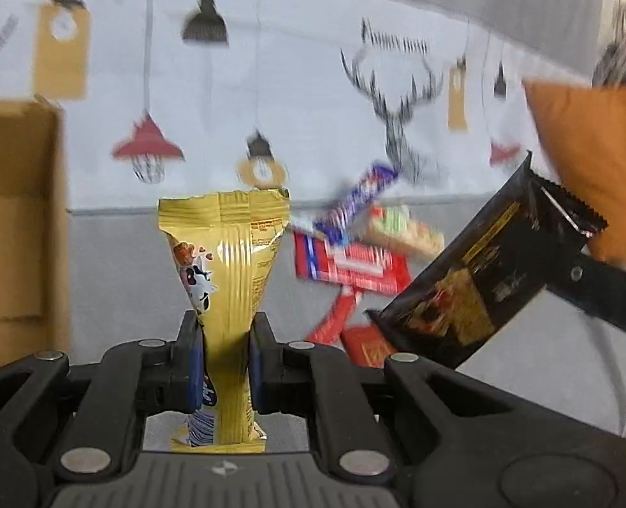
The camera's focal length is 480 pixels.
Question: Depth of the yellow packet at [224, 265] from the viewer? Tell me briefly.
Answer: Somewhere near 5.2 in.

Question: Can you tell if the point at [582, 91] is more than 50 in away from the camera? True or false?
Answer: False

Question: Tell me how far into the scene the point at [525, 311] sits, measured from the camera. Tell me briefly.
Answer: It's about 23.2 in away.

Question: The point at [534, 367] is further than the point at [553, 428] by how much? Tell me briefly.
Answer: Approximately 18.0 in.

Question: Compute the norm of the vector from the point at [553, 428] to the yellow packet at [224, 265]. Tell me briefly.
Answer: It's about 3.7 in.

Question: Estimate depth: the point at [581, 411]. Tell me briefly.
Answer: Maybe 20.1 in.

Question: Give me the range from the camera to the point at [51, 61]. Tell me briefly.
Answer: The point at [51, 61] sits about 16.5 in away.

